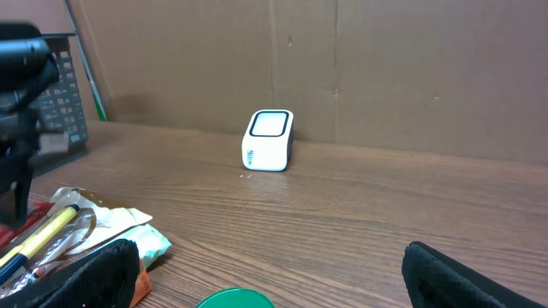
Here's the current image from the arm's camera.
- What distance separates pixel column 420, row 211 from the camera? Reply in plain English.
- Roughly 398 millimetres.
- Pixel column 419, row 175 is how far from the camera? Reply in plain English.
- Pixel column 419, row 175 sits about 486 millimetres away.
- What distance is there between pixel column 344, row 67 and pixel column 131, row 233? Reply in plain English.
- Roughly 481 millimetres.
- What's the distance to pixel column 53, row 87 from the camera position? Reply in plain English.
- 591 millimetres from the camera.
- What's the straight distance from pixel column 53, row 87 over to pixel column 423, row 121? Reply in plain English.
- Around 773 millimetres.
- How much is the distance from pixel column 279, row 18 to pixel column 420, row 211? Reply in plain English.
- My estimate is 458 millimetres.
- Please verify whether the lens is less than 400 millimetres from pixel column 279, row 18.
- no
